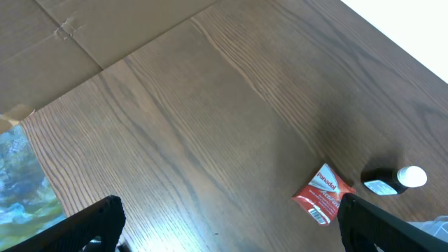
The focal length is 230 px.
the red packet depth (from camera) (centimeters) = 39.5
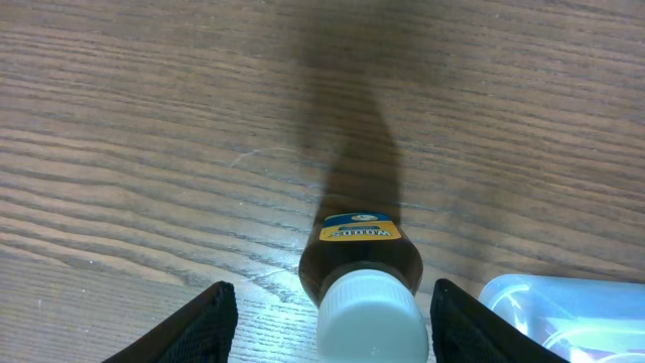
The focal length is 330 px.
the white cap depth (from camera) (centimeters) = 7.9
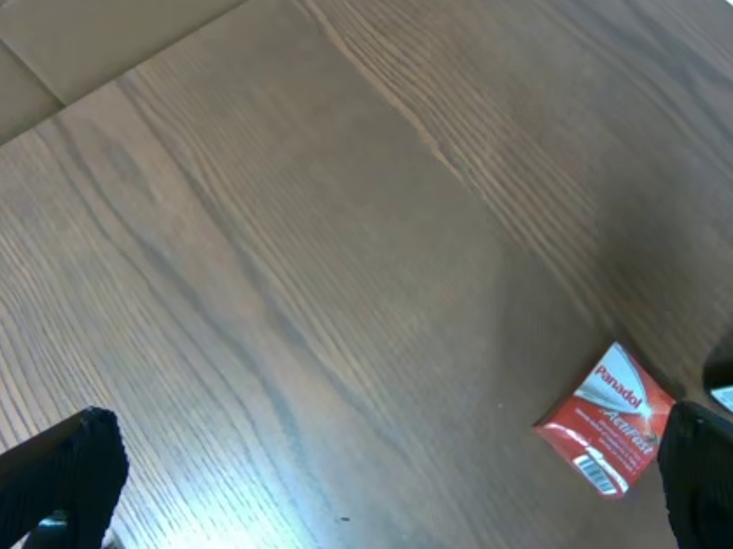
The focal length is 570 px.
the red packet depth (from camera) (centimeters) = 39.7
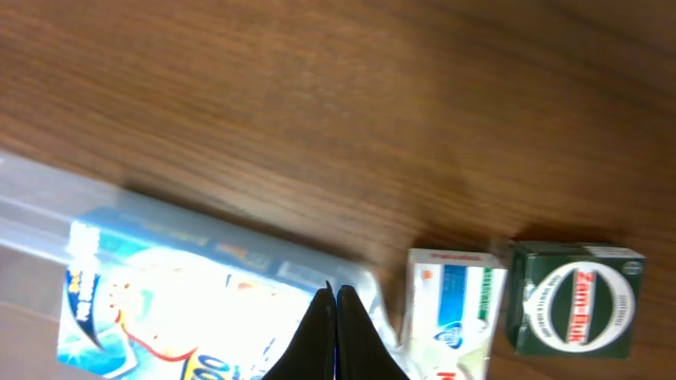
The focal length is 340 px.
the carton @ [574, 280] depth (from camera) (centimeters) = 19.1
